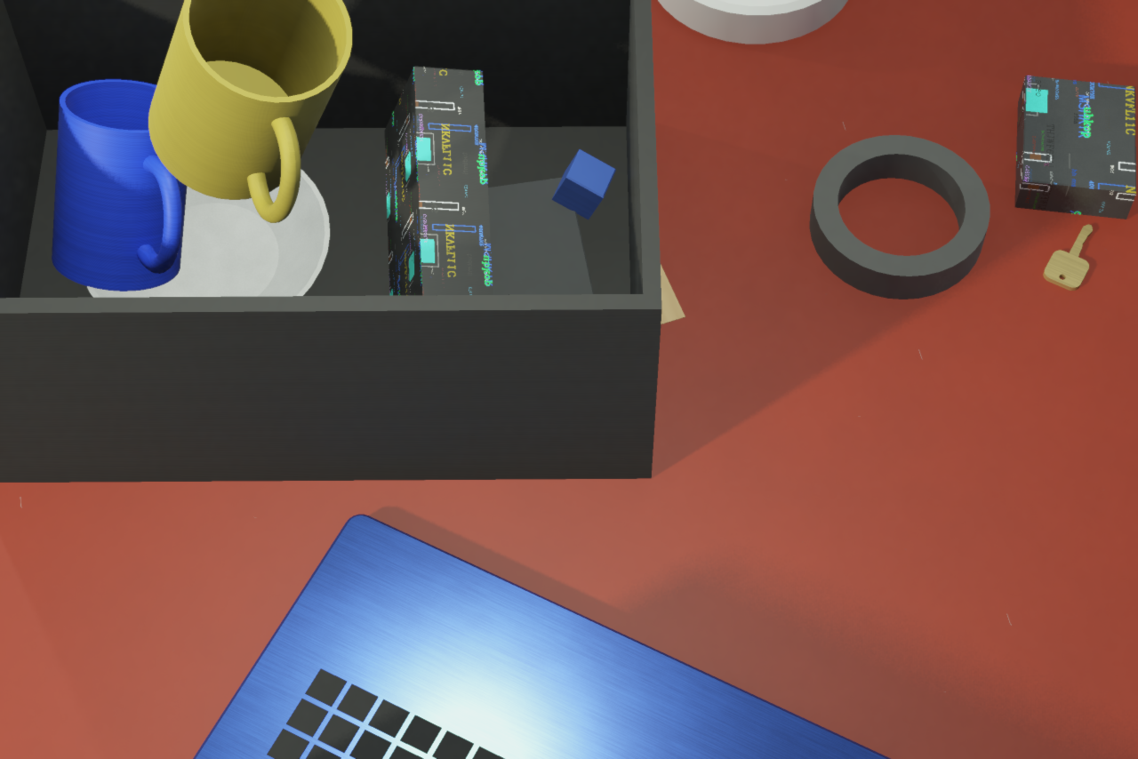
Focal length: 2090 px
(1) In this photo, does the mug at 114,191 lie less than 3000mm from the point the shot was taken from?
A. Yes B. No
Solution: A
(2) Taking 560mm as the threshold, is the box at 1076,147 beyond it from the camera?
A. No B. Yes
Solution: B
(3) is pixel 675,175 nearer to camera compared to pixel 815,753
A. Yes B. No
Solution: B
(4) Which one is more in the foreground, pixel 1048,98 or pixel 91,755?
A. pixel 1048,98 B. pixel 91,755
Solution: B
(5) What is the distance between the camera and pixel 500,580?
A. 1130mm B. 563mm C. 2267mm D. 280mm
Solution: A
